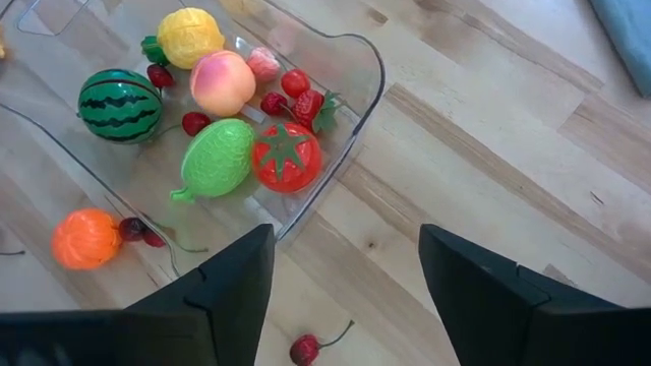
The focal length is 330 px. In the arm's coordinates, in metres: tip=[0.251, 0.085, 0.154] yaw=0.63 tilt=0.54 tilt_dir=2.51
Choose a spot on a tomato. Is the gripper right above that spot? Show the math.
Tomato: at (287, 157)
Where the gripper would land: (375, 234)
Gap right in the image ≈ -0.060 m
Gap up in the image ≈ 0.056 m
Image right, in the arm's axes = (cos(yaw), sin(yaw)) = (cos(0.63), sin(0.63)) = (0.808, 0.589)
Image up, in the arm's axes = (-sin(yaw), cos(yaw)) = (-0.589, 0.808)
Move = gap right × image right + gap up × image up = -0.060 × (0.808, 0.589) + 0.056 × (-0.589, 0.808) = (-0.081, 0.010) m
Target = tip + move = (0.251, 0.085) + (-0.081, 0.010) = (0.170, 0.095) m
Length of the move = √((-0.081)² + 0.010²) = 0.082 m
Lined up (within 0.02 m)? 0.082 ≥ 0.02, so no
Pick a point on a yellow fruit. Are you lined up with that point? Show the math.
Yellow fruit: at (188, 36)
Where the gripper would land: (375, 234)
Gap right in the image ≈ -0.149 m
Gap up in the image ≈ 0.164 m
Image right, in the arm's axes = (cos(yaw), sin(yaw)) = (cos(0.63), sin(0.63)) = (0.808, 0.589)
Image up, in the arm's axes = (-sin(yaw), cos(yaw)) = (-0.589, 0.808)
Move = gap right × image right + gap up × image up = -0.149 × (0.808, 0.589) + 0.164 × (-0.589, 0.808) = (-0.217, 0.045) m
Target = tip + move = (0.251, 0.085) + (-0.217, 0.045) = (0.034, 0.130) m
Length of the move = √((-0.217)² + 0.045²) = 0.222 m
Lined up (within 0.02 m)? 0.222 ≥ 0.02, so no
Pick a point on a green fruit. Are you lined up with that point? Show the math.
Green fruit: at (216, 157)
Where the gripper would land: (375, 234)
Gap right in the image ≈ -0.117 m
Gap up in the image ≈ 0.058 m
Image right, in the arm's axes = (cos(yaw), sin(yaw)) = (cos(0.63), sin(0.63)) = (0.808, 0.589)
Image up, in the arm's axes = (-sin(yaw), cos(yaw)) = (-0.589, 0.808)
Move = gap right × image right + gap up × image up = -0.117 × (0.808, 0.589) + 0.058 × (-0.589, 0.808) = (-0.129, -0.022) m
Target = tip + move = (0.251, 0.085) + (-0.129, -0.022) = (0.122, 0.063) m
Length of the move = √((-0.129)² + (-0.022)²) = 0.131 m
Lined up (within 0.02 m)? 0.131 ≥ 0.02, so no
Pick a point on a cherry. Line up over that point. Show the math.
Cherry: at (305, 348)
Where the gripper would land: (375, 234)
Gap right in the image ≈ -0.054 m
Gap up in the image ≈ -0.086 m
Image right, in the arm's axes = (cos(yaw), sin(yaw)) = (cos(0.63), sin(0.63)) = (0.808, 0.589)
Image up, in the arm's axes = (-sin(yaw), cos(yaw)) = (-0.589, 0.808)
Move = gap right × image right + gap up × image up = -0.054 × (0.808, 0.589) + (-0.086) × (-0.589, 0.808) = (0.007, -0.101) m
Target = tip + move = (0.251, 0.085) + (0.007, -0.101) = (0.258, -0.016) m
Length of the move = √(0.007² + (-0.101)²) = 0.101 m
Lined up already (within 0.02 m)? 0.101 ≥ 0.02, so no
